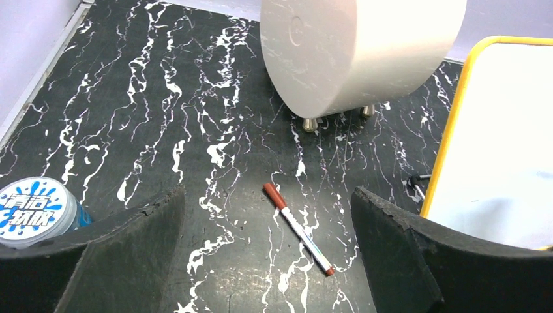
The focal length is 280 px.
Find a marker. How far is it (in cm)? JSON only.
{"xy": [269, 187], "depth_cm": 38.3}
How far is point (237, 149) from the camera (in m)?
0.417
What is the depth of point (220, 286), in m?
0.315
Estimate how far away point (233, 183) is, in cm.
38.5
